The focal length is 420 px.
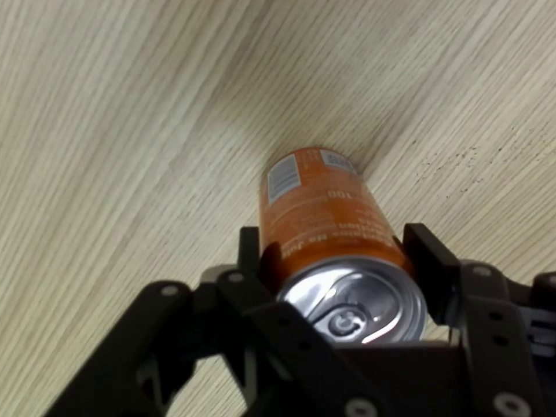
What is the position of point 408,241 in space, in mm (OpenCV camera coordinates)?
(48, 12, 161)

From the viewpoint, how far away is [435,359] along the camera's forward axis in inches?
3.62

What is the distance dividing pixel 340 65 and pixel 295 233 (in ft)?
0.326

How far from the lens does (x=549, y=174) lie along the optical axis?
236 millimetres

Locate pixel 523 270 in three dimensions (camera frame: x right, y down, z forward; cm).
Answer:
(14.8, 3.7, 26.4)

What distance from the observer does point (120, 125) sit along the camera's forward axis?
214 millimetres

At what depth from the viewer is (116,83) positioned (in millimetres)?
204

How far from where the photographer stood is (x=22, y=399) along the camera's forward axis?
300mm

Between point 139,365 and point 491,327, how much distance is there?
2.92 inches

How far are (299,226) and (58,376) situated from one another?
24.2cm

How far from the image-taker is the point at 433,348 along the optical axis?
0.095 metres

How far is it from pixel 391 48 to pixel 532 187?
0.112 m

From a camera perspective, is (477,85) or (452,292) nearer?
(452,292)

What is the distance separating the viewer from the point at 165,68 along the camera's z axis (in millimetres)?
202

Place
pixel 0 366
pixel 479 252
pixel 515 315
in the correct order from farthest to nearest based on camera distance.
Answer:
pixel 0 366
pixel 479 252
pixel 515 315

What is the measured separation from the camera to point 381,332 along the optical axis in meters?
0.143

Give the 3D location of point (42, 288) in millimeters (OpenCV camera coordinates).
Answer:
(-147, 50, 257)

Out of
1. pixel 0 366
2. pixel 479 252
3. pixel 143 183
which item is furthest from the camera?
pixel 0 366

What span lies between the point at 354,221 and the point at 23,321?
0.237 metres

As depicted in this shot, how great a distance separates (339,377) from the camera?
76mm

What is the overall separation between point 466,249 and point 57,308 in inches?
10.06

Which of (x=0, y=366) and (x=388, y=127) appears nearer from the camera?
(x=388, y=127)
